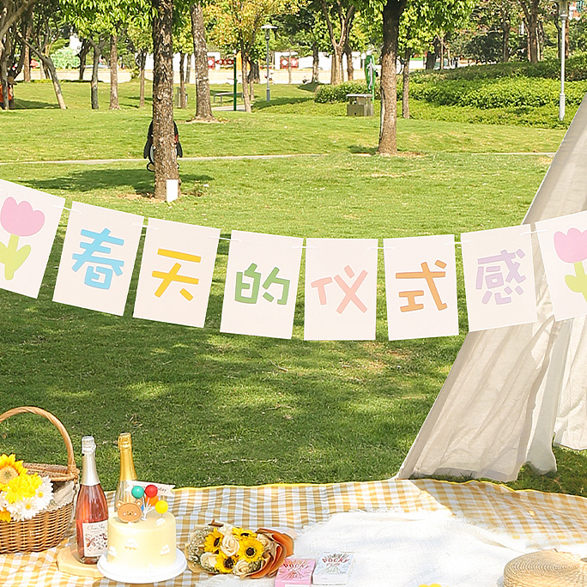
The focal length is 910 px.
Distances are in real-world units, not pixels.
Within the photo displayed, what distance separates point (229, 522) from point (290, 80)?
4993cm

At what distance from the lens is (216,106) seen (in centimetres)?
3495

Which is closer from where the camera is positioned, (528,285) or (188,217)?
(528,285)

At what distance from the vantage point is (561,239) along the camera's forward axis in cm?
343

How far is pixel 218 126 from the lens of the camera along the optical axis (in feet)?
71.8

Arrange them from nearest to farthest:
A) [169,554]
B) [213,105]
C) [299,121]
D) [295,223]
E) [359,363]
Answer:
[169,554] < [359,363] < [295,223] < [299,121] < [213,105]

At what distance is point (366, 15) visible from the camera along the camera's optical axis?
17405 millimetres

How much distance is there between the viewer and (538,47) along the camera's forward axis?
4141cm

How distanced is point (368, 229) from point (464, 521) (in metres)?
7.95

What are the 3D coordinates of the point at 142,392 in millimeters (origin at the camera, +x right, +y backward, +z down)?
(-1020, -6148, 671)

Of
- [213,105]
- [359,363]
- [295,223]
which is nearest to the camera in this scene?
[359,363]

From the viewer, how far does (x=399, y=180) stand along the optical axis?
51.9ft

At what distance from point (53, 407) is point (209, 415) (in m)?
1.01

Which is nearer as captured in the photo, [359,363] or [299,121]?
[359,363]

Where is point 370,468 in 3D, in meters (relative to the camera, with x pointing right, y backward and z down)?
(0.42, -4.91, 0.95)

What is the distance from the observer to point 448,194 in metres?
14.8

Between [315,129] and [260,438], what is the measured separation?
17493mm

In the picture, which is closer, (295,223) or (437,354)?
(437,354)

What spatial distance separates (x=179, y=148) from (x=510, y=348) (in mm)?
9831

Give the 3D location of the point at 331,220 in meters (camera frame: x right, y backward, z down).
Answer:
(0.52, -12.43, -0.99)

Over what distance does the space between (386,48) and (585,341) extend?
13389mm

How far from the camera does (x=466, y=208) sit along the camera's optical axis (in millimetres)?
13499

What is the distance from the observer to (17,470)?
357 centimetres
